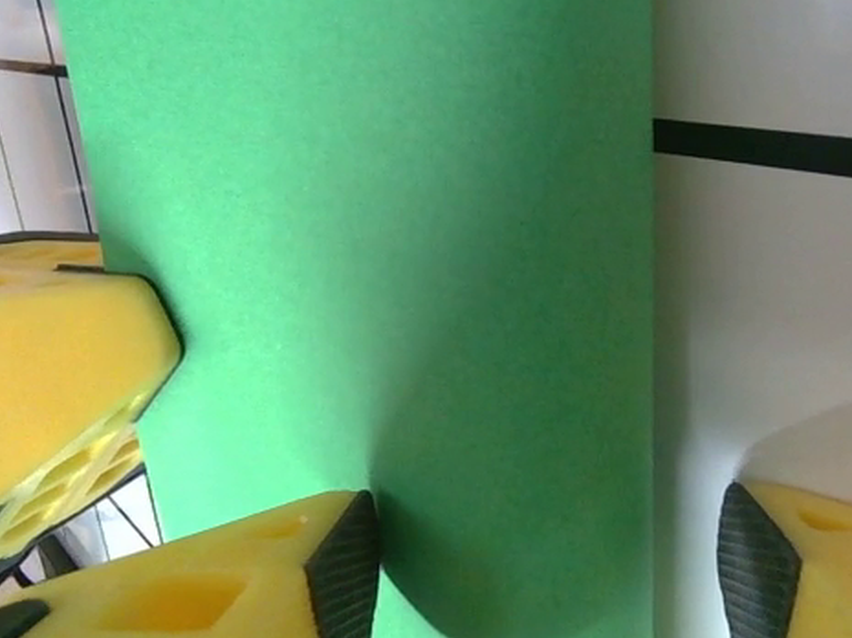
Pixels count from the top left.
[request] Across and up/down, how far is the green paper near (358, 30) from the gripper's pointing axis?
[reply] Left: 0.8 inches, up: 2.3 inches.
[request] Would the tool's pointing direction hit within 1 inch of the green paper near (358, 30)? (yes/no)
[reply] No.
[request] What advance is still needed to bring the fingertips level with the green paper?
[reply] 0.5 inches.
